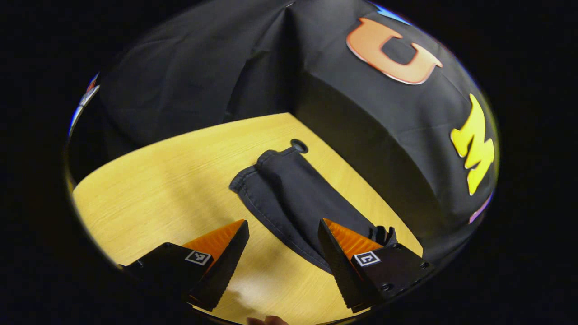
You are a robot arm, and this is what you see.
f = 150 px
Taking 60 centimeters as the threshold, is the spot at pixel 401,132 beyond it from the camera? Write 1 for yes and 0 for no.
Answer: 0
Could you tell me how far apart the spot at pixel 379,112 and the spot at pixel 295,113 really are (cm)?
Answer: 25
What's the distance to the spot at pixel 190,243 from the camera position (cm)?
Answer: 8
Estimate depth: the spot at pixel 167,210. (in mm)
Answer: 115
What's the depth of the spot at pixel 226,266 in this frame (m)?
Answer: 0.07
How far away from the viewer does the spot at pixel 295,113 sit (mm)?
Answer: 433
